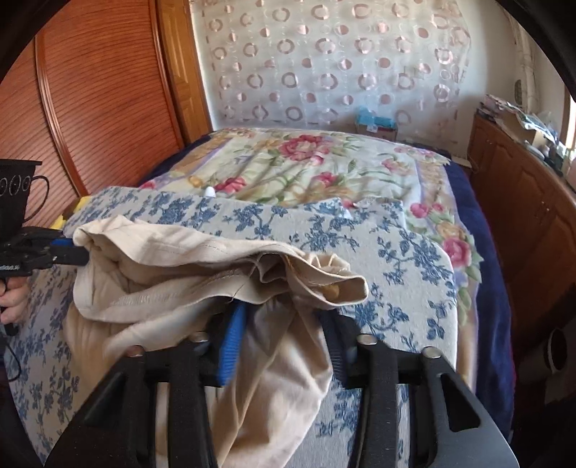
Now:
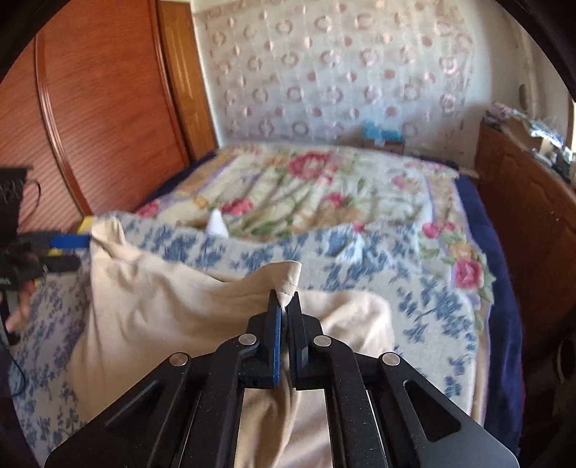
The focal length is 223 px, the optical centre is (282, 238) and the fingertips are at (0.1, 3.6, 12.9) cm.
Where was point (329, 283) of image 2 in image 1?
[313, 231]
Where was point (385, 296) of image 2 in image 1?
[365, 244]
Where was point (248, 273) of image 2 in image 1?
[239, 227]
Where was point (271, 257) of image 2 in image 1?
[261, 211]
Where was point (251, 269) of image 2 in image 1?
[242, 222]
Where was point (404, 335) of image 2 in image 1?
[384, 277]
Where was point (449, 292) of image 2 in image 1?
[428, 244]
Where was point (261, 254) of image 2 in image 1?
[252, 209]
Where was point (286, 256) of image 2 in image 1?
[274, 211]
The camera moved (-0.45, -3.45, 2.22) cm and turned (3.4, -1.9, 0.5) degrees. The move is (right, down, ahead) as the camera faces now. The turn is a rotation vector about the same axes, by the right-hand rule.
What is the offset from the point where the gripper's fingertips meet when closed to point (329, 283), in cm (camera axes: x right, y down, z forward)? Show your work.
Same point in image 1: (313, 231)
Lens distortion: small
Without the rotation = (313, 231) rotated by (-3.4, 1.9, -0.5) degrees = (321, 244)
Shift in y = 244 - 283 = -39 px
Pixels from centre = 244 - 238 = 6 px
Depth = (focal length * move down - pixels from centre * move ahead) / shift = (223 * (-3.45) - 6 * 2.22) / (-39) = (-769.35 - 13.32) / (-39) = -782.67 / (-39) = 20.1 cm
Right of the camera ~ 4.4 cm
Down from the camera ~ 4.2 cm
From the fingertips = (right, down, depth) - fingertips = (4.4, 4.2, 20.1) - (0.1, 3.6, 12.9) = (4.3, 0.6, 7.2) cm
Between the fingers? no
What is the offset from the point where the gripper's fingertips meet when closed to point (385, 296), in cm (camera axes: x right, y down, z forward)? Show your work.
Same point in image 1: (365, 244)
Lens distortion: too large to triangulate
Estimated depth ~ 17.2 cm
Right of the camera ~ 8.9 cm
Down from the camera ~ 5.0 cm
From the fingertips = (right, down, depth) - fingertips = (8.9, 5.0, 17.2) - (0.1, 3.6, 12.9) = (8.8, 1.4, 4.3) cm
Between the fingers? no
